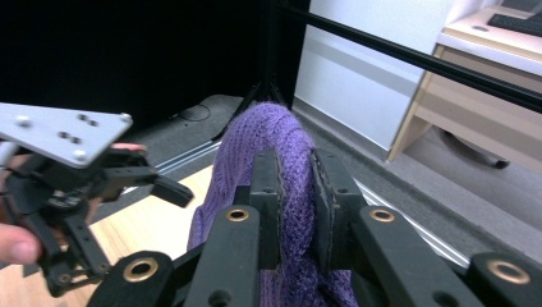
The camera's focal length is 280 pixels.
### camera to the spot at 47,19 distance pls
104.9 cm

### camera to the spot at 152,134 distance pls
166.7 cm

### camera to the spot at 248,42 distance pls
177.2 cm

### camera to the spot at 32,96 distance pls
115.6 cm

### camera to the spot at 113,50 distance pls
126.6 cm

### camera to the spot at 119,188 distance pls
24.8 cm

